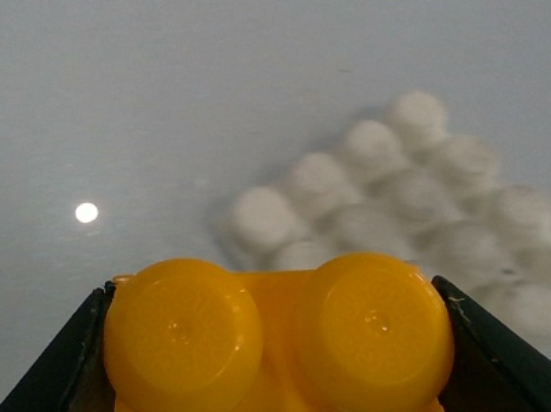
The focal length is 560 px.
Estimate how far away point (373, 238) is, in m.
0.254
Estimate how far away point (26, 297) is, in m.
0.255
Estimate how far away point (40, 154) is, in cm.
29.5
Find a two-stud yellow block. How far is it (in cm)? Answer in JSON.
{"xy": [335, 350], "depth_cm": 8.5}
